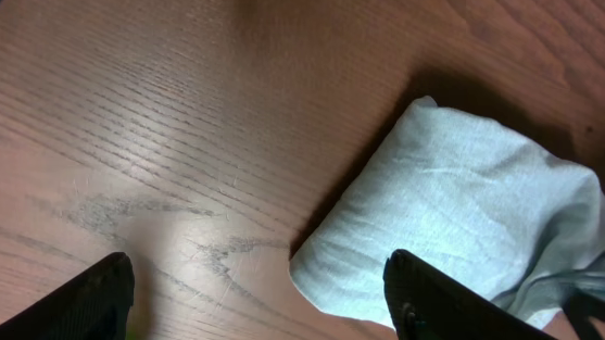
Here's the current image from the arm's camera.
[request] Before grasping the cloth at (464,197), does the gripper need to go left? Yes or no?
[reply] No
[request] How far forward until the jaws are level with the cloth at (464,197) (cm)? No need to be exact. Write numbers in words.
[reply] Eleven centimetres
